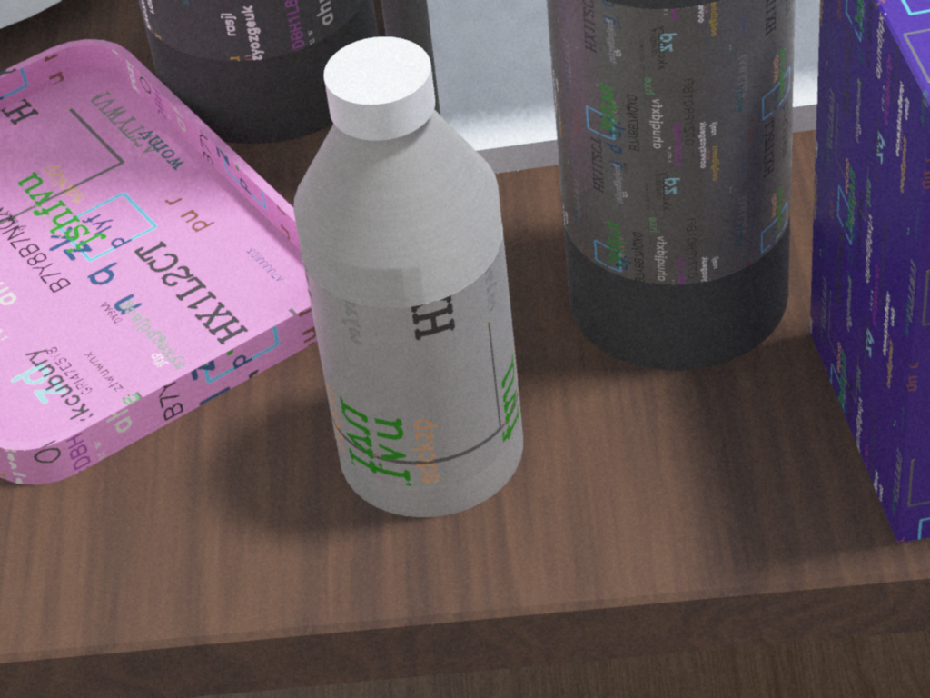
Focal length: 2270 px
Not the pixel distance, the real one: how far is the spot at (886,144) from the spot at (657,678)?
approximately 1016 mm
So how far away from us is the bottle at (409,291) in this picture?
approximately 654 mm
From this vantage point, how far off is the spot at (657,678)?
approximately 1600 mm
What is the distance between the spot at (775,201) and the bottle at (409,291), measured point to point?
approximately 140 mm
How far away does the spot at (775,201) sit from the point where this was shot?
approximately 728 mm
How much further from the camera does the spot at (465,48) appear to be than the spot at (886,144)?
approximately 248 mm
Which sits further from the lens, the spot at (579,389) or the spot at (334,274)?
the spot at (579,389)
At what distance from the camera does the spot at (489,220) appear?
approximately 659 mm
